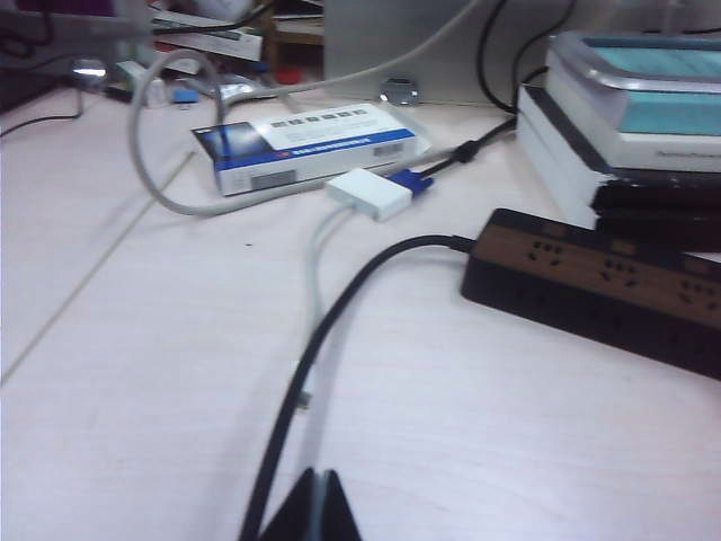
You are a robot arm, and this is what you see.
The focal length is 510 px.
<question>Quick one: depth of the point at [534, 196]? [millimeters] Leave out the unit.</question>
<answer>442</answer>
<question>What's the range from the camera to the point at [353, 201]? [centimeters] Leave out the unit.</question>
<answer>40.7</answer>
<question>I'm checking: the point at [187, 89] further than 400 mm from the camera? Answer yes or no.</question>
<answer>Yes</answer>
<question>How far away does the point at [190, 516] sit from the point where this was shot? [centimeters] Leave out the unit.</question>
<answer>21.2</answer>
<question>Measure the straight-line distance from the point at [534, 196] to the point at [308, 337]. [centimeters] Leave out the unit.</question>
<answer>25.2</answer>
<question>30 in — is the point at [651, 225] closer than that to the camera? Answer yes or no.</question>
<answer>Yes</answer>
